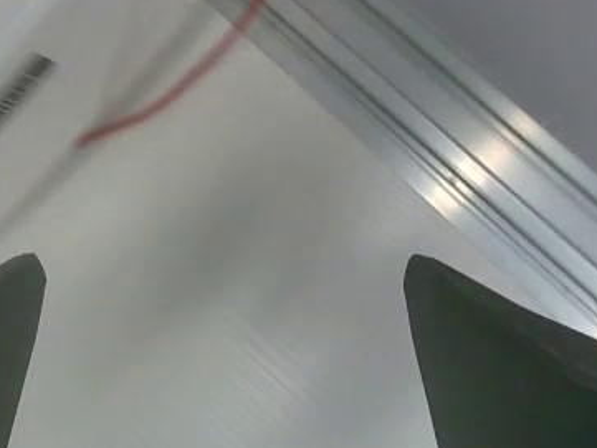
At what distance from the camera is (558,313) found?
27.8 centimetres

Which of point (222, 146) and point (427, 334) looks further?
point (222, 146)

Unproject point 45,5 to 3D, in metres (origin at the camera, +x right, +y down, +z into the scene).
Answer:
(-0.064, -0.056, 0.156)

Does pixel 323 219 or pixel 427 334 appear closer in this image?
pixel 427 334

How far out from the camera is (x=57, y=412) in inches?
11.31

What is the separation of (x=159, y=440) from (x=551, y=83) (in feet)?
0.722

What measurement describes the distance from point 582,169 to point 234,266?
15.3cm

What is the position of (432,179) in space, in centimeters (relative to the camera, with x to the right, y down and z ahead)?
(5.6, -1.9, 28.3)

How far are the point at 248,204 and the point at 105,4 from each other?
0.361 feet

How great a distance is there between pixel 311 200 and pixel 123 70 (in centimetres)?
9.8

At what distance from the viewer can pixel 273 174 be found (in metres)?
0.284

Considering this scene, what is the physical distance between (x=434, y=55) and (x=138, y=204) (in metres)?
0.146

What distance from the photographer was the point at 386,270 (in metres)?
0.280

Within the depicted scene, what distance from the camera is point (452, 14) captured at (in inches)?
10.57

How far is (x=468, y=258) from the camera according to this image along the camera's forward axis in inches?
10.95

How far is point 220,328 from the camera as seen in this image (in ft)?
0.931

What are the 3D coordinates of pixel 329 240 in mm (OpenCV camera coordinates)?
(13, 7, 282)

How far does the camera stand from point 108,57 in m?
0.237

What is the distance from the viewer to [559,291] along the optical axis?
0.279m

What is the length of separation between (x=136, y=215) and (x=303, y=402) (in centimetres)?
11.0

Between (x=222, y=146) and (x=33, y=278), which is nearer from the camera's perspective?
(x=33, y=278)

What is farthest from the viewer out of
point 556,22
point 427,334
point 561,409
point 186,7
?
point 186,7

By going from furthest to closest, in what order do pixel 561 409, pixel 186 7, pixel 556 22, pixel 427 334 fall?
1. pixel 186 7
2. pixel 556 22
3. pixel 427 334
4. pixel 561 409
